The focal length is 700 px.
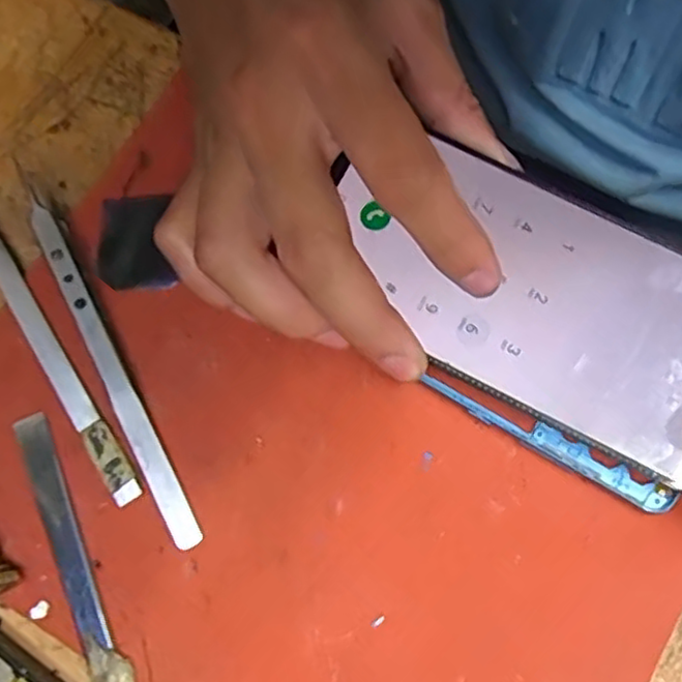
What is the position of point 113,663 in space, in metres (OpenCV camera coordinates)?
(-0.071, 0.101, 0.218)

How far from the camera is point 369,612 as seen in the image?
219mm

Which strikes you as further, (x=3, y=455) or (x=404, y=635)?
(x=3, y=455)

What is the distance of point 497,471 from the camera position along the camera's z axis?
22.8 cm

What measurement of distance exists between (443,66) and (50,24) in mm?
174

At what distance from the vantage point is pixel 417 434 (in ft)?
0.77

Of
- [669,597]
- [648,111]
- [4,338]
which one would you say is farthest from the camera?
[648,111]

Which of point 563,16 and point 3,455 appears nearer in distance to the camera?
point 3,455

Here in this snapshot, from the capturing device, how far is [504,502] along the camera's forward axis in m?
0.22

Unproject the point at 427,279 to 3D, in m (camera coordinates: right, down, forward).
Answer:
(0.029, -0.020, 0.233)

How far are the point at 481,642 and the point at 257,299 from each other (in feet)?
0.42

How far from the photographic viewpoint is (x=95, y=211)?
0.28m

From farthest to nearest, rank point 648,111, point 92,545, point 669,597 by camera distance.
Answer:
point 648,111 > point 92,545 > point 669,597

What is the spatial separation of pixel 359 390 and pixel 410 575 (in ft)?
0.21

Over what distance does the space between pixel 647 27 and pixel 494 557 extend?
214mm

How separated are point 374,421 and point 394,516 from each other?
0.03 metres

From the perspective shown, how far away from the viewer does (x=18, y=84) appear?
0.30 meters

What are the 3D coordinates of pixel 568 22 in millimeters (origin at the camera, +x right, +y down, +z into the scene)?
(92, -128, 284)

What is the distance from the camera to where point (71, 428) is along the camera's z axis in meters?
0.25

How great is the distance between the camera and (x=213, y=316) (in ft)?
0.85

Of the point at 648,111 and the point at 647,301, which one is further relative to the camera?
the point at 648,111

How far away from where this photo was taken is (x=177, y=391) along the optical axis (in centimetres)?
24.8

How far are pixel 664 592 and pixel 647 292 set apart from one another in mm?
98
